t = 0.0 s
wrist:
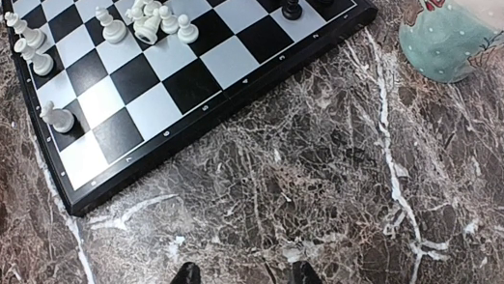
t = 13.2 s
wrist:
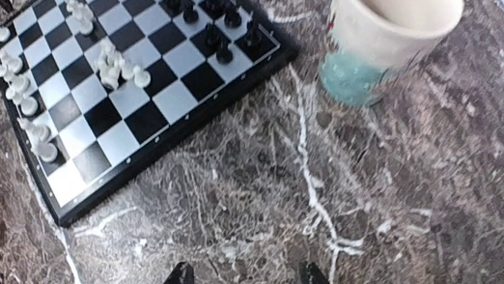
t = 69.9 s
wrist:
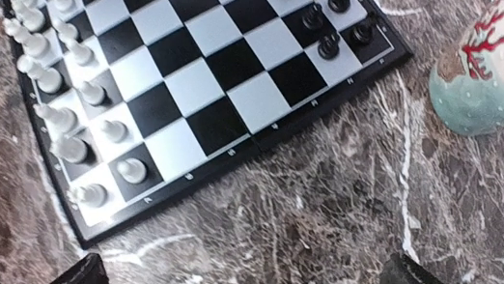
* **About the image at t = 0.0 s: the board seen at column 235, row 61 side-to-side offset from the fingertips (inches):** 0.3 left
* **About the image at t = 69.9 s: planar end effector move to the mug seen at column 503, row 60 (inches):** 5.6 right, 2.0 up
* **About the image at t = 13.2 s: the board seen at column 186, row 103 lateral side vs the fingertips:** left
